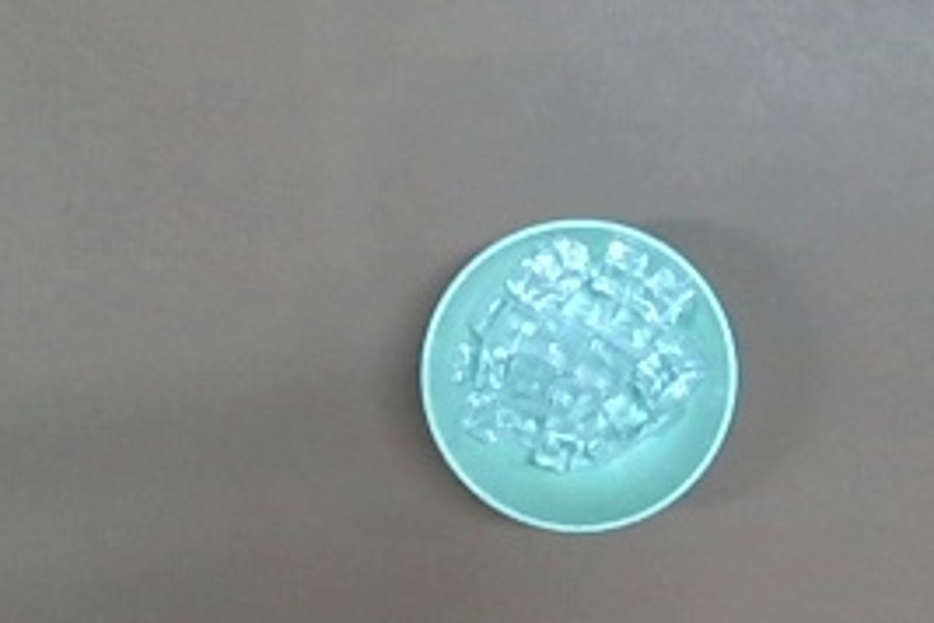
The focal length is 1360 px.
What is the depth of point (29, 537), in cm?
64.3
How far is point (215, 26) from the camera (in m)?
0.606
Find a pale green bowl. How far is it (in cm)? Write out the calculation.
Location: (589, 502)
Edges: (421, 376), (736, 376)
Apparent span = 736 − 421 = 315 px
Real span ≈ 13.6 cm
Depth = focal length × real span / apparent span = 1360 × 13.6 / 315 = 58.7 cm
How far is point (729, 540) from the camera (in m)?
0.644
